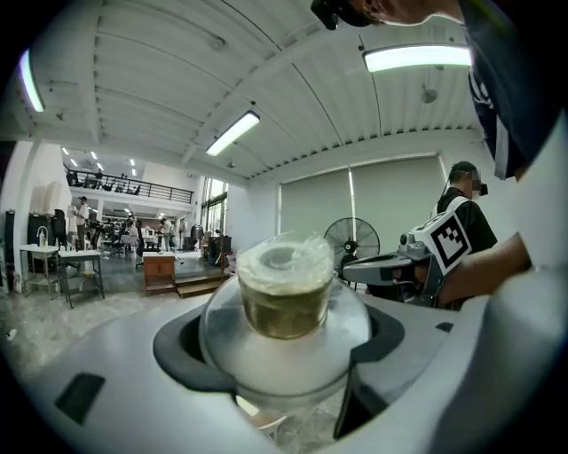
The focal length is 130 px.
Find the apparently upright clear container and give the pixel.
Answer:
(287, 296)

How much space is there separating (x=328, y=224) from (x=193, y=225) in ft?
18.877

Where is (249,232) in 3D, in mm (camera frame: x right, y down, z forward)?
(-986, 178, 3852)

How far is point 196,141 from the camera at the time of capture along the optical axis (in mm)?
1895

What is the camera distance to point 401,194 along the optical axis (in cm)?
193.9

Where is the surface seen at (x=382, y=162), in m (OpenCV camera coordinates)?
(1.924, -1.254, 2.127)

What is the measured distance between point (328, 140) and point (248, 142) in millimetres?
1510

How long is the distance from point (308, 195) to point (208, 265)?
135.67 inches

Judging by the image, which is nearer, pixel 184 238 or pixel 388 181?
pixel 388 181

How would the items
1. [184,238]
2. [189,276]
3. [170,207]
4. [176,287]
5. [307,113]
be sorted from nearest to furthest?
[307,113], [176,287], [189,276], [170,207], [184,238]

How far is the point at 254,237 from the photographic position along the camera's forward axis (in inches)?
146.58

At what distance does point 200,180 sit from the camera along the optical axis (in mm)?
5417

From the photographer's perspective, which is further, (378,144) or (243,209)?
(243,209)

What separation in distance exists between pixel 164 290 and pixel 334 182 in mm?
4137

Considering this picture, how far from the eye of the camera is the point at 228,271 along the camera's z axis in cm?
319.3

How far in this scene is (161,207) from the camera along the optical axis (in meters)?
4.376

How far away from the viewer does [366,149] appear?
6.845 feet

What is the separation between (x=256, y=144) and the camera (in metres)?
2.341
